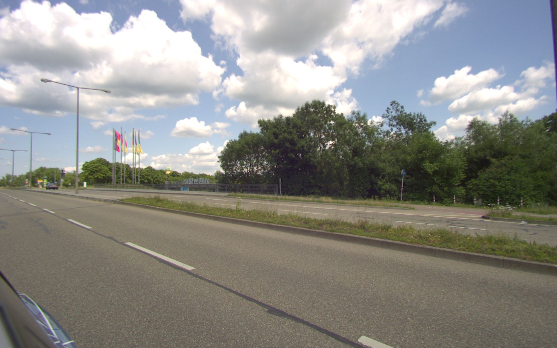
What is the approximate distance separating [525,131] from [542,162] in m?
3.21

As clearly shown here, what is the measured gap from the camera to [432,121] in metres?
38.3

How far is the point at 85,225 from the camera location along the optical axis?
9220 millimetres

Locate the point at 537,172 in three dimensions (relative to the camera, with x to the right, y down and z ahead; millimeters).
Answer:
(23403, -87, 25713)

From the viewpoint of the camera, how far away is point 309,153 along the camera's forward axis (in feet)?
89.5

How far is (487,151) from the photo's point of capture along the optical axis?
87.5 feet

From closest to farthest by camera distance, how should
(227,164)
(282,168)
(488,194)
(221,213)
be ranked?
(221,213) → (488,194) → (282,168) → (227,164)

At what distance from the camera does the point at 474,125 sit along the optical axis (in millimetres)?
30347

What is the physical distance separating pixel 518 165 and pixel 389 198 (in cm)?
1068

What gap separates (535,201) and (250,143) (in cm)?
2629

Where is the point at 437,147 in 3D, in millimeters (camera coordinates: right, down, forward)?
(13487, -2028, 23980)

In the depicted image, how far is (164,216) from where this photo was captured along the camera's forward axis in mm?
11055

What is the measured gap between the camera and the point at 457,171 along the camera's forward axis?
24.5m

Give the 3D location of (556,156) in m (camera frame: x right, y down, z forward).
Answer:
(25.80, -1.44, 26.47)

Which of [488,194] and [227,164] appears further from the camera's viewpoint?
[227,164]

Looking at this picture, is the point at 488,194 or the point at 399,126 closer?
the point at 488,194

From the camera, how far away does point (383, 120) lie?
42003 mm

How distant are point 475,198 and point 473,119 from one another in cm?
958

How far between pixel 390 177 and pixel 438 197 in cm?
430

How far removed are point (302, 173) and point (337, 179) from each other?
360 centimetres

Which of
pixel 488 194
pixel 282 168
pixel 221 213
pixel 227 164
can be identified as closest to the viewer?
pixel 221 213

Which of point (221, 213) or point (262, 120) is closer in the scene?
point (221, 213)

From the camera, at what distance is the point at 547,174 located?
25.4 metres
